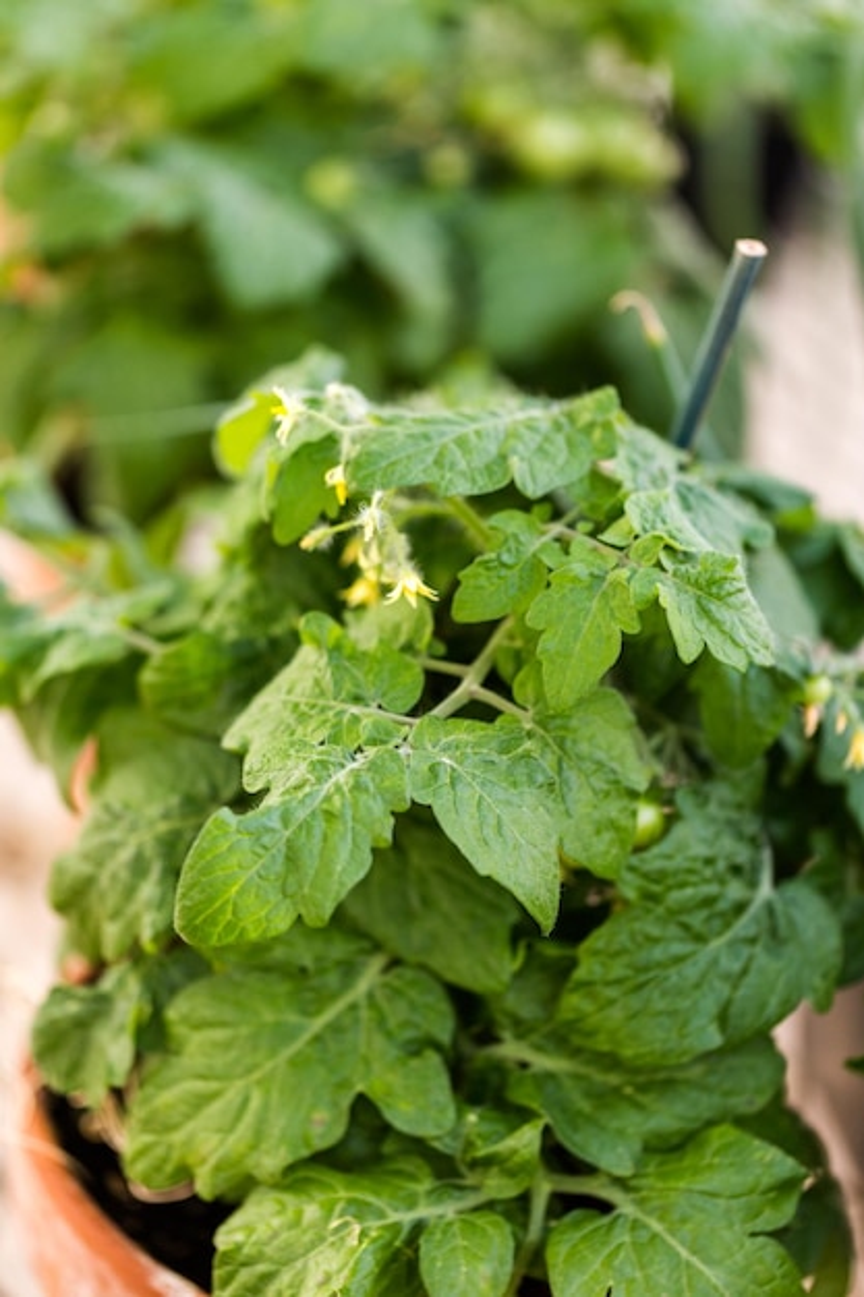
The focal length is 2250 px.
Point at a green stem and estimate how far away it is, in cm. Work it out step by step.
Position in the image: (531, 1231)
Edges: (514, 1295), (545, 1175)
Apparent size = sqrt((545 - 514)**2 + (1295 - 1175)**2) = 124 px
Actual size ~ 3.2 cm
Distance = focal length * actual size / apparent size = 2250 * 3.2 / 124 = 58.1 cm
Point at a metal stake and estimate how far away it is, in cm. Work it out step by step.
Position in the image: (720, 336)
Edges: (680, 446), (755, 239)
Apparent size = sqrt((755 - 680)**2 + (446 - 239)**2) = 220 px
Actual size ~ 6.2 cm
Distance = focal length * actual size / apparent size = 2250 * 6.2 / 220 = 63.4 cm
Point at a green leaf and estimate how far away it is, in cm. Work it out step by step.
Position in the image: (289, 1068)
Edges: (131, 1130), (450, 1010)
Apparent size = sqrt((450 - 131)**2 + (1130 - 1010)**2) = 341 px
Actual size ~ 9.1 cm
Distance = focal length * actual size / apparent size = 2250 * 9.1 / 341 = 60.0 cm
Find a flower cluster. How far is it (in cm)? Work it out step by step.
Position in the image: (371, 552)
Edges: (326, 475), (413, 606)
Apparent size = sqrt((413 - 326)**2 + (606 - 475)**2) = 157 px
Actual size ~ 4.0 cm
Distance = focal length * actual size / apparent size = 2250 * 4.0 / 157 = 57.3 cm
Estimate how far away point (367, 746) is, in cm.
54.0
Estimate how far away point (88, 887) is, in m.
0.641
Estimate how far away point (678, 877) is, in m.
0.596
